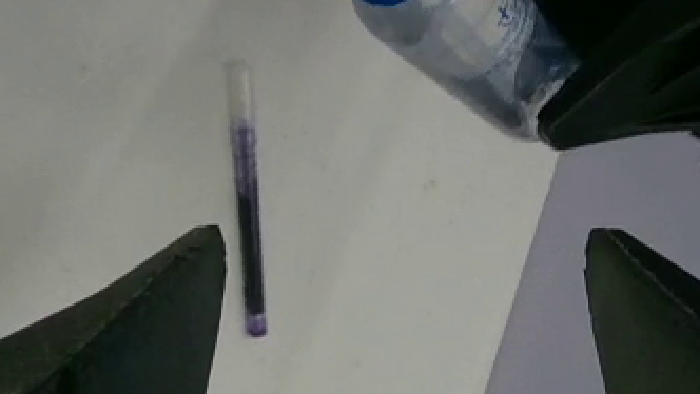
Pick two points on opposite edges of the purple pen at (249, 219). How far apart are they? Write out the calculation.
Real span: about 14.2 cm
Endpoints: (237, 61), (258, 336)
Span in pixels = sqrt((258 - 237)^2 + (336 - 61)^2) = 276 px
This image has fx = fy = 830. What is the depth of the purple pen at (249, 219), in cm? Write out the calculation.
Distance = focal length * real span / span in pixels = 830 * 14.2 / 276 = 42.7 cm
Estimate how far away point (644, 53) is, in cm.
22.1
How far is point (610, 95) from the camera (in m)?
0.222
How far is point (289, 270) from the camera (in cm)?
45.2
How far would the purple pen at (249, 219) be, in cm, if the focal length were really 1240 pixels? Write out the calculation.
Distance = focal length * real span / span in pixels = 1240 * 14.2 / 276 = 63.8 cm
